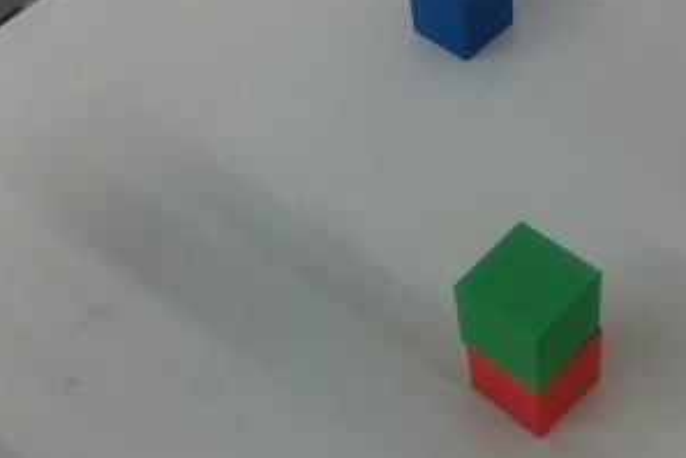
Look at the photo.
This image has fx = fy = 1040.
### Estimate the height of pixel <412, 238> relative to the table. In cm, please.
0.0 cm.

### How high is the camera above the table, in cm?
48.7 cm.

